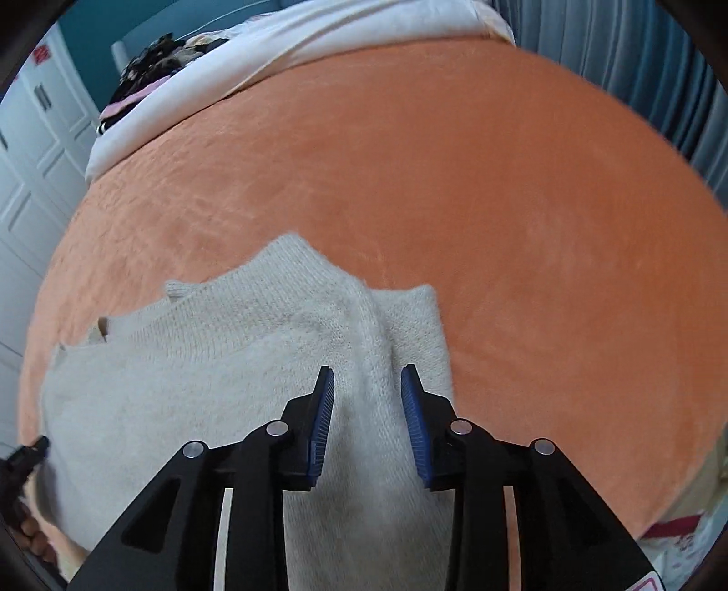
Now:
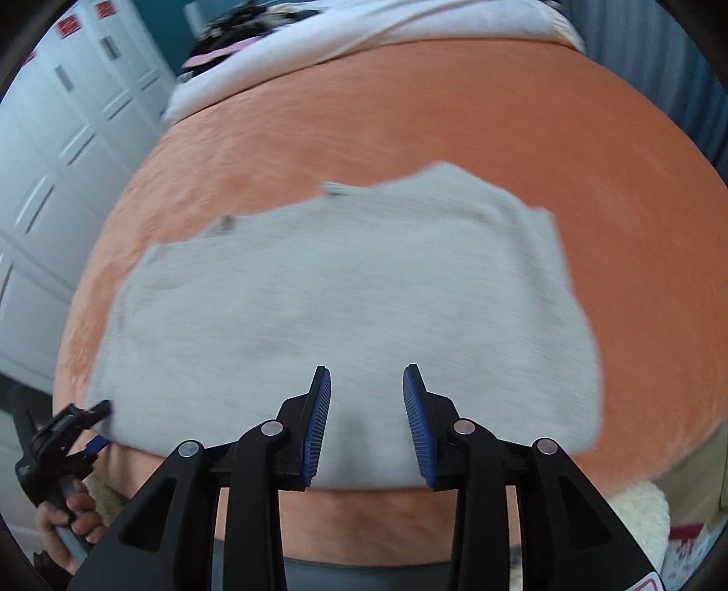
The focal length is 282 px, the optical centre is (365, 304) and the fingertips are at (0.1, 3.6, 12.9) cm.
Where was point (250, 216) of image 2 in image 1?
[121, 318]
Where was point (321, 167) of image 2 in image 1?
[179, 250]
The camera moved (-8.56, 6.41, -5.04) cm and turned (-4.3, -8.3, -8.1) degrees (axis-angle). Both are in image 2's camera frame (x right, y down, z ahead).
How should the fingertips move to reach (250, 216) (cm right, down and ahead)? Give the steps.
Match in image 1: (121, 318)
Lens distortion: too large to triangulate
Estimated depth ≈ 27.9 cm
Right of the camera ≈ -12.5 cm
Down from the camera ≈ -9.6 cm
Offset = (right, down, depth) - fingertips = (-12.5, -9.6, 27.9) - (0.1, 3.6, 12.9) = (-12.6, -13.2, 15.0) cm
Between the fingers? no
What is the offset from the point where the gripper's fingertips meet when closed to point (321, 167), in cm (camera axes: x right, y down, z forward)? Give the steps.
Match in image 1: (179, 250)
Lens distortion: too large to triangulate
Estimated depth ≈ 30.2 cm
Right of the camera ≈ -5.2 cm
Down from the camera ≈ -16.1 cm
Offset = (right, down, depth) - fingertips = (-5.2, -16.1, 30.2) - (0.1, 3.6, 12.9) = (-5.3, -19.7, 17.3) cm
Between the fingers? no
